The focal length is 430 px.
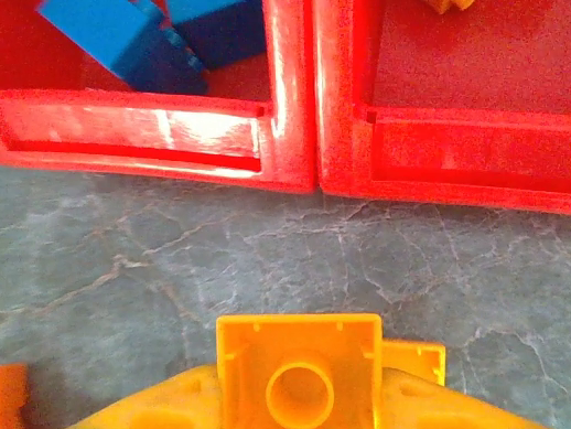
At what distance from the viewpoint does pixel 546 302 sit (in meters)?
0.137

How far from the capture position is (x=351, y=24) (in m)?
0.095

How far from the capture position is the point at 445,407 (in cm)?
7.0

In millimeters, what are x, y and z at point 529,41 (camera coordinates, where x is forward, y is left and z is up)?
(148, -86, 61)

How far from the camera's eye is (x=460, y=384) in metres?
0.138

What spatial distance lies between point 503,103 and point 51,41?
167 millimetres

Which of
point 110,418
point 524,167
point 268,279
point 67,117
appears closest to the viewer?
point 110,418

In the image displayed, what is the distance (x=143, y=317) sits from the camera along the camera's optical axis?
6.54 inches

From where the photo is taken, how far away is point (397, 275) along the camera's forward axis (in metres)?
0.148

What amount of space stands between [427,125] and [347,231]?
0.056 meters

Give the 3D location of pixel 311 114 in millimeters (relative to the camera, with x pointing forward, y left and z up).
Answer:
(111, -7, 26)

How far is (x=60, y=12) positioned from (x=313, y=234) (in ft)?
0.346

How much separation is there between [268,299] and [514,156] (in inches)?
3.68

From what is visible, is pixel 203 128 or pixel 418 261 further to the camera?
pixel 418 261

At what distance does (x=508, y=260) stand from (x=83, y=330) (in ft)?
0.526

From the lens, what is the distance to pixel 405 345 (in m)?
0.132

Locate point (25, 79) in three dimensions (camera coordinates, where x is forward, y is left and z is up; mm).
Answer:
(158, 92, 48)

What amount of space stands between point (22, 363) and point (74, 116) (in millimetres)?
104

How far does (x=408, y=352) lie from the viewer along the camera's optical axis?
5.16 inches

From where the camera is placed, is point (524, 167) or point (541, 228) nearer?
point (524, 167)

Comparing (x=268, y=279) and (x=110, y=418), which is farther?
(x=268, y=279)

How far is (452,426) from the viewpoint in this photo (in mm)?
68

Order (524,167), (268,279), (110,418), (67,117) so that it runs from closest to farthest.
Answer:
(110,418) < (524,167) < (67,117) < (268,279)
